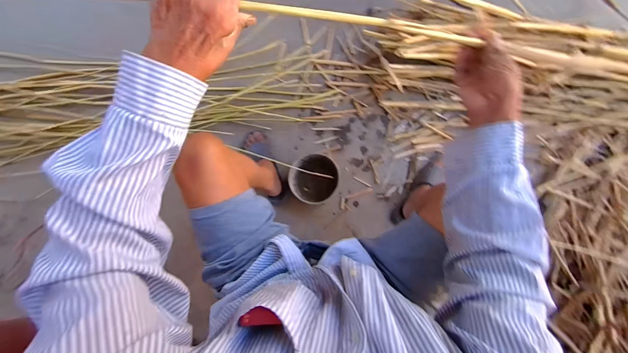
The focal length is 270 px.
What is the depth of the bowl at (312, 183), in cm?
89.5
